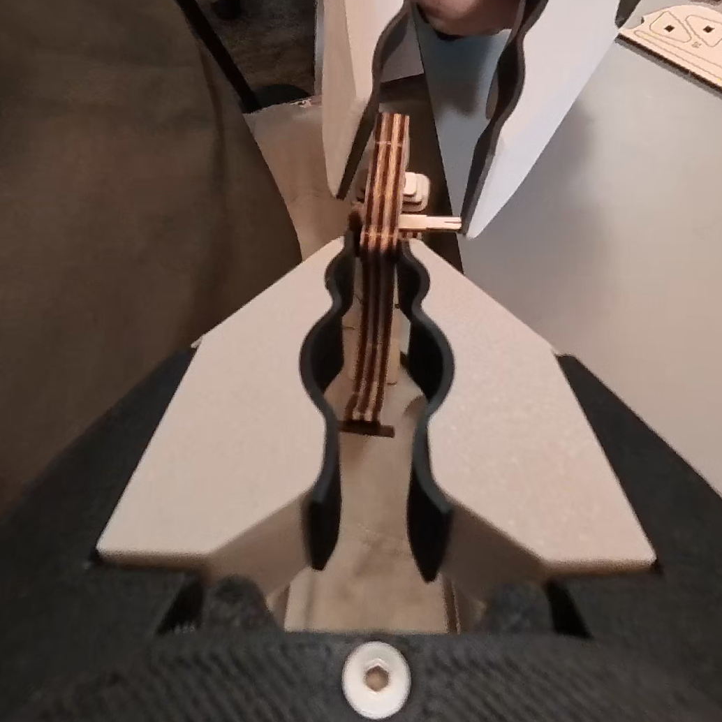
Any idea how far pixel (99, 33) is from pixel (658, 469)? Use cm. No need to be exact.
28
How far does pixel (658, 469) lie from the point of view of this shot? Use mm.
75
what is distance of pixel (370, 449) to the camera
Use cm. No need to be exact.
27
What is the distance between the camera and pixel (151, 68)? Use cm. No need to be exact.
26
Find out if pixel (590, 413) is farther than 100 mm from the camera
Nope.
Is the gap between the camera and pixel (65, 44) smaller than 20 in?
Yep.
